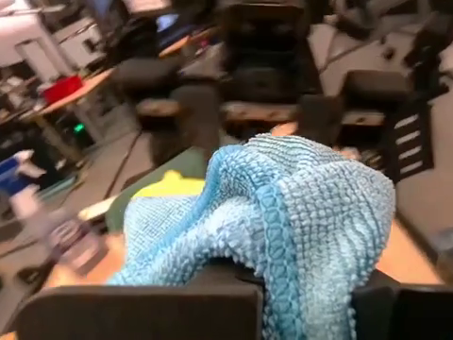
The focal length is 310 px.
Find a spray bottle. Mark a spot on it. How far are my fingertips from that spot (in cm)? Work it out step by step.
Where the fingertips would meet: at (272, 227), depth ≈ 11.0 cm
Spray bottle: at (76, 246), depth ≈ 66.1 cm
Ahead = object depth - fingertip depth = 66.1 - 11.0 = 55.1 cm
Right of the fingertips ≈ -37.4 cm
Down from the fingertips ≈ 14.1 cm
Straight-line distance = √(ahead² + right² + down²) = √(55.1² + (-37.4)² + 14.1²) = 68.1 cm
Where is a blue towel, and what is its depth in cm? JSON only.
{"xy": [291, 212], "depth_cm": 7.2}
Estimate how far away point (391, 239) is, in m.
0.44
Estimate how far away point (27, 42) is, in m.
4.58
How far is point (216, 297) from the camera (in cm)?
3.5
